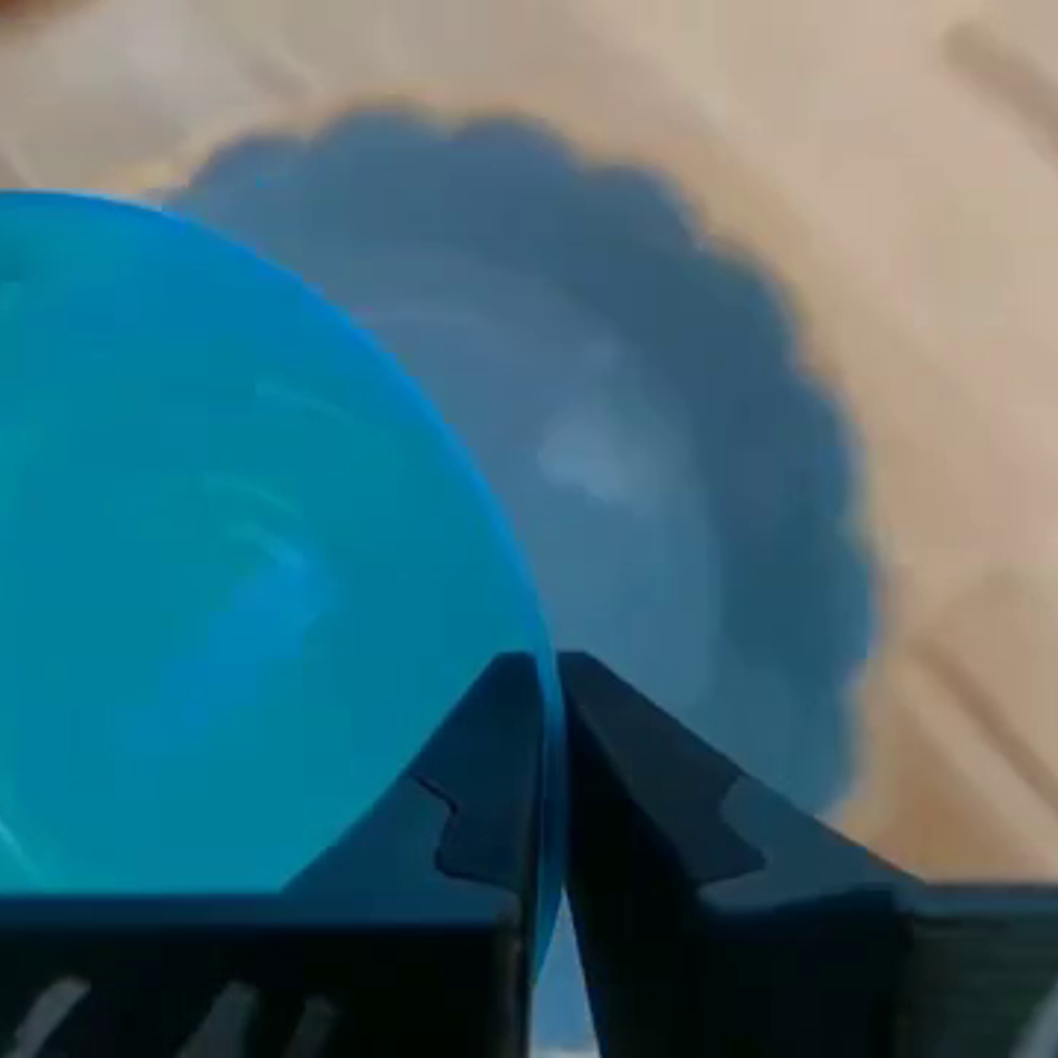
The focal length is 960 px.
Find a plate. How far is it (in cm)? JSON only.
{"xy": [739, 504], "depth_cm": 21.3}
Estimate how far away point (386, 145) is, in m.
0.237
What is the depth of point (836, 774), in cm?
20.8
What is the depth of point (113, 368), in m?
0.128
